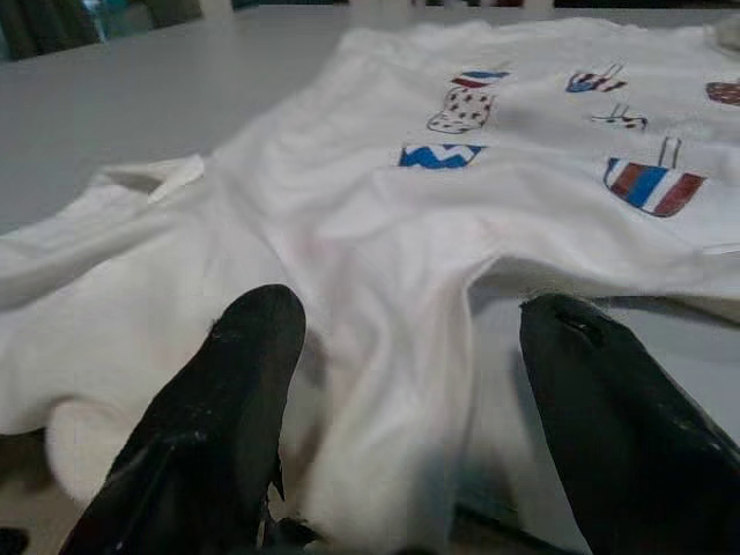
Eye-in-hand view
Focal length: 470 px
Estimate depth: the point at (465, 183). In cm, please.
18
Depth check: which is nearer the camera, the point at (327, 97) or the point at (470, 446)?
point at (470, 446)
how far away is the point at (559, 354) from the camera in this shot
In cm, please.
9
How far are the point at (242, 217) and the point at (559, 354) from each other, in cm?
12
